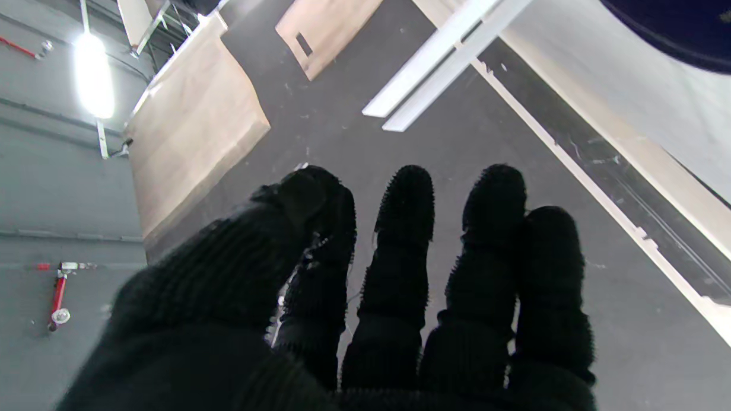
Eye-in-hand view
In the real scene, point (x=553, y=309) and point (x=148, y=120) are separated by 119.7 cm, point to point.
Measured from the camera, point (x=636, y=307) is 40.5 cm away.
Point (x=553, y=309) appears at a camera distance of 9.5 cm.
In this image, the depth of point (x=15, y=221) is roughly 155.2 cm.
